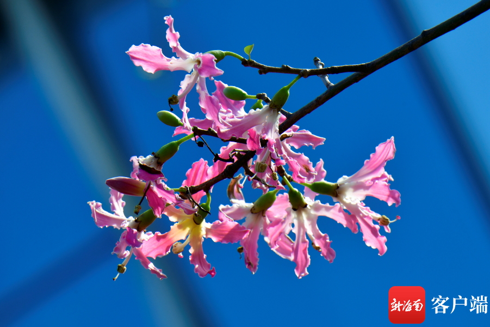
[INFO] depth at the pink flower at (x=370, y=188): 44cm
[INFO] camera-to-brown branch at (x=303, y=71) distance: 40cm
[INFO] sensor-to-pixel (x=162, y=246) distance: 45cm
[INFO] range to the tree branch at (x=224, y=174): 42cm
